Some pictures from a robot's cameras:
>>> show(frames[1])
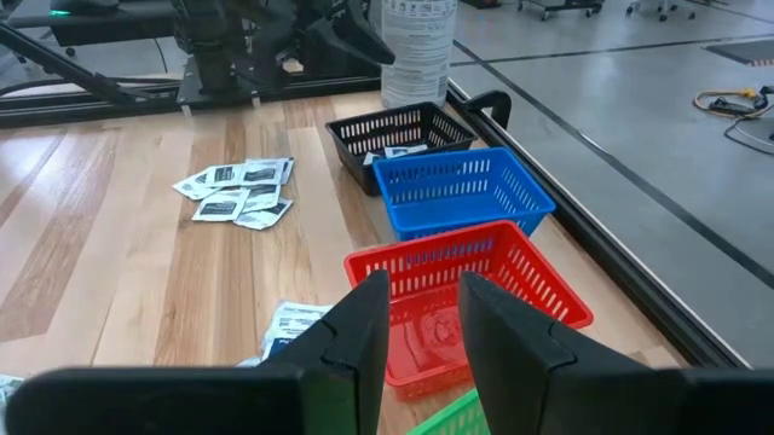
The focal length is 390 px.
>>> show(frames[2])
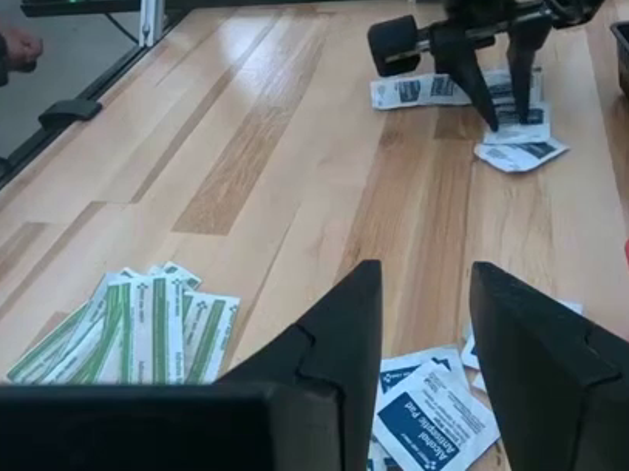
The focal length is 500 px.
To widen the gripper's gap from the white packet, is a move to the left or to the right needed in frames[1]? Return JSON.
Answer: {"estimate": "right"}
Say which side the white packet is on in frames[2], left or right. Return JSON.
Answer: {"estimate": "right"}
